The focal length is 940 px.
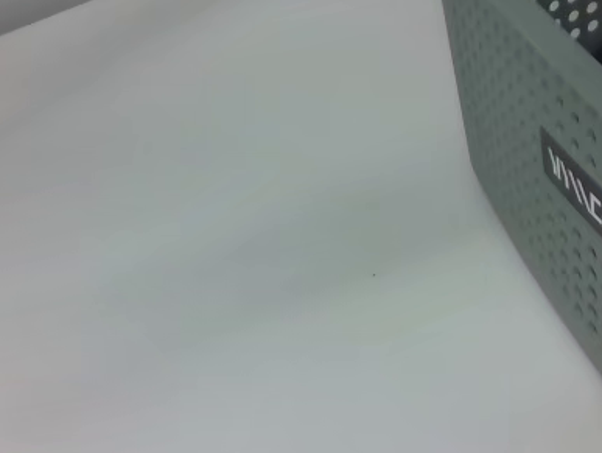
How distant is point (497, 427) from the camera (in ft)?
1.231

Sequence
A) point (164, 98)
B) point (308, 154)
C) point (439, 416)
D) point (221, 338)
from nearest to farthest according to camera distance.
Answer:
point (439, 416), point (221, 338), point (308, 154), point (164, 98)

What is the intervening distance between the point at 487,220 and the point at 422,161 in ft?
0.194

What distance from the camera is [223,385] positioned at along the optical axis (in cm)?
42.5

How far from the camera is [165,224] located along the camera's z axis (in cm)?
51.5

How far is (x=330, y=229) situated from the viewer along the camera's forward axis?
480 millimetres

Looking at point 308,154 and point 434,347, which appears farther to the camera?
point 308,154

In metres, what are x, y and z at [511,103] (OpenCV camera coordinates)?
(0.078, -0.046, 0.353)

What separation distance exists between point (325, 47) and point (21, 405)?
11.43 inches

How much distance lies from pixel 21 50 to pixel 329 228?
0.334 meters

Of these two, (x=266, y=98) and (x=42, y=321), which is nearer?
(x=42, y=321)

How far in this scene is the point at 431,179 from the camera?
0.487m

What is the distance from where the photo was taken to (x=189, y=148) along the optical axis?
56.0 centimetres

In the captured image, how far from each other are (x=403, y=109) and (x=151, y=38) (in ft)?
0.710

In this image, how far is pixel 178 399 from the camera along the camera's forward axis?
42.6cm

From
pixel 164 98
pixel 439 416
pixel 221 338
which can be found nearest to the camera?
pixel 439 416

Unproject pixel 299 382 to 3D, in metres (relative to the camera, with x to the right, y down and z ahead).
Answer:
(-0.001, 0.069, 0.416)

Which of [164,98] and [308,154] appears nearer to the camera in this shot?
[308,154]

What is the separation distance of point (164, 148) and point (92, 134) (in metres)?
0.059

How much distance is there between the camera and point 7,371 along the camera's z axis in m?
0.466

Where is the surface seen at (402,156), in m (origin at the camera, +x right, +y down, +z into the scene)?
(0.054, -0.037, 0.506)

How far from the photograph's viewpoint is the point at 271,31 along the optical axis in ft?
2.063

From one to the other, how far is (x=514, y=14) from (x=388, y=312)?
6.75 inches
